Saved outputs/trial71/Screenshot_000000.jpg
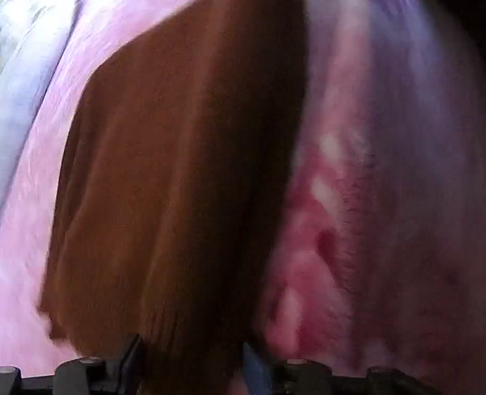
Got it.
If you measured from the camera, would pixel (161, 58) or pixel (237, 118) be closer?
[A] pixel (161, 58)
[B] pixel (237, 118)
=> [B] pixel (237, 118)
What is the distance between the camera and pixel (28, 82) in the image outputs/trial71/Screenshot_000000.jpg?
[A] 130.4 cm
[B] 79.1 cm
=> [B] 79.1 cm
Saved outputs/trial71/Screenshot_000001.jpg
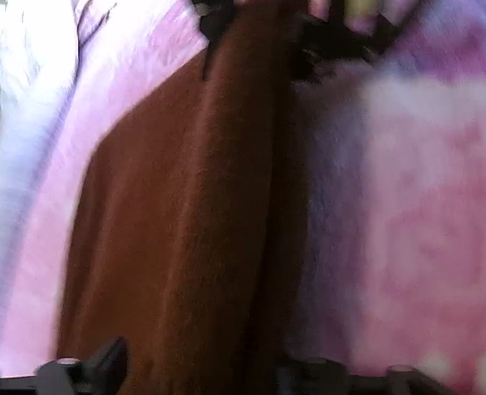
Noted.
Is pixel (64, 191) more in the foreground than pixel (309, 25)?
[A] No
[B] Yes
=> [A] No
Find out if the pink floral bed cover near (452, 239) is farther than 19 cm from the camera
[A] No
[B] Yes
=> [A] No
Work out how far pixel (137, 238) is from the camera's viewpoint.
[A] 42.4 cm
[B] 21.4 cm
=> [B] 21.4 cm
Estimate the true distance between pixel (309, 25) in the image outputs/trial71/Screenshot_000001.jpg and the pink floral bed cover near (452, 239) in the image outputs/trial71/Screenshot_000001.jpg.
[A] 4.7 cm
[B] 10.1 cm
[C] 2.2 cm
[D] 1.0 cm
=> [B] 10.1 cm
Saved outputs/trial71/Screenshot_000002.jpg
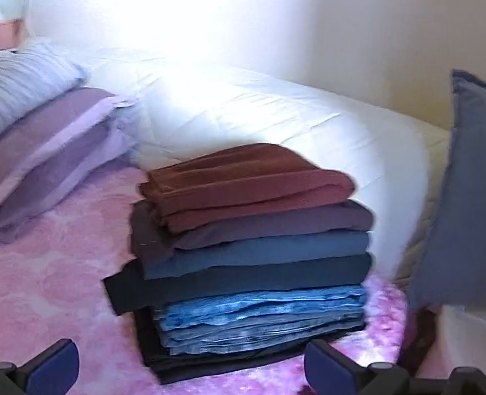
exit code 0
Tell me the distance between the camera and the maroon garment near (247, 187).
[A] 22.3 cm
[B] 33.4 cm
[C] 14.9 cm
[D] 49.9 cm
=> [D] 49.9 cm
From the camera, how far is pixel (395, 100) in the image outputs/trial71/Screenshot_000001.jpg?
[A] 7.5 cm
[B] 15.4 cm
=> [B] 15.4 cm
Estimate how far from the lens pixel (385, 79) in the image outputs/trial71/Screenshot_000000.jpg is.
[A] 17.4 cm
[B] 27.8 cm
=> [A] 17.4 cm
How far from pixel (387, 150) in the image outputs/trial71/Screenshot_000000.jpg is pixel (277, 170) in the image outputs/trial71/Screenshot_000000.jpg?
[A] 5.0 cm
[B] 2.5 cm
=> [A] 5.0 cm
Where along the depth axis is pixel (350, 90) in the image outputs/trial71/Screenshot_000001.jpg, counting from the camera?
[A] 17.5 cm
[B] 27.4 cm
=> [A] 17.5 cm
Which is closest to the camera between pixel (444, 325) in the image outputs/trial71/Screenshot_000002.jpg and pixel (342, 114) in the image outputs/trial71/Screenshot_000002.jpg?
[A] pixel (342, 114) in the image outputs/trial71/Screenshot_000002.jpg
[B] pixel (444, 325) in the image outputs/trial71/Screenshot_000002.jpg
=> [B] pixel (444, 325) in the image outputs/trial71/Screenshot_000002.jpg
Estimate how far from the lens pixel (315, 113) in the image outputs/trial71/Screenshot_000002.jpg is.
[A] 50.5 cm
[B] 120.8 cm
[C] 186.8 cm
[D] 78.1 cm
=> [D] 78.1 cm
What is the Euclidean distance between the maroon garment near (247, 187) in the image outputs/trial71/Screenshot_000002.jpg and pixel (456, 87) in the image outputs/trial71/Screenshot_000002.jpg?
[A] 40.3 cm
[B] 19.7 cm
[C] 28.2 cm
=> [A] 40.3 cm
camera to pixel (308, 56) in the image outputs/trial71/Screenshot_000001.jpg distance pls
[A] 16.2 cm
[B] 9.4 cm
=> [A] 16.2 cm
